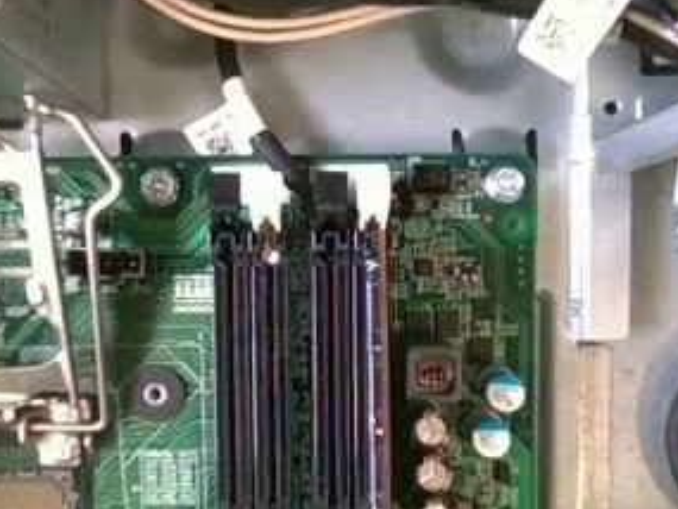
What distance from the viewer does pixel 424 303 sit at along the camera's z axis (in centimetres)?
19.7

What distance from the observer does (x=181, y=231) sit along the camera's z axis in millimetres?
197

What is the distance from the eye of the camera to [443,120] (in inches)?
8.23

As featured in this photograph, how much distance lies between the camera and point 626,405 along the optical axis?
0.213m

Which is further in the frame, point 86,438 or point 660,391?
point 660,391

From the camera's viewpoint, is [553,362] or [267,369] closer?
[267,369]

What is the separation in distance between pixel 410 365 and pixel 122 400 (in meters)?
0.061

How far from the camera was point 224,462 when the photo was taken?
0.182m

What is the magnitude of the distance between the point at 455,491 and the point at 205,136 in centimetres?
9.2

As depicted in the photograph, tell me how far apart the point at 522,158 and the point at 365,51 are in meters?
0.041

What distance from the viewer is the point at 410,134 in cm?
20.9

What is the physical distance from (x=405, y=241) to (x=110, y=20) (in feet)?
0.261

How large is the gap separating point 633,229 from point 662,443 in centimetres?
4.9

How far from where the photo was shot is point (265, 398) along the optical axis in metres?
0.182

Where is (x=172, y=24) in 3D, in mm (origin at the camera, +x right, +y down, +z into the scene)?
(-36, -49, 207)

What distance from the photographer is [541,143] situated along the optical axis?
8.23 inches

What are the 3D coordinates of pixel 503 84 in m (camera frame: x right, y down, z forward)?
(0.036, -0.037, 0.210)

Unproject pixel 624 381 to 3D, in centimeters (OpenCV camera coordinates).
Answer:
(6.5, 2.9, 21.3)

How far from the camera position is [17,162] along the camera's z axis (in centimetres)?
17.0

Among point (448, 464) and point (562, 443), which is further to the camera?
point (562, 443)

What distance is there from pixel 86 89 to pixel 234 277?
48mm
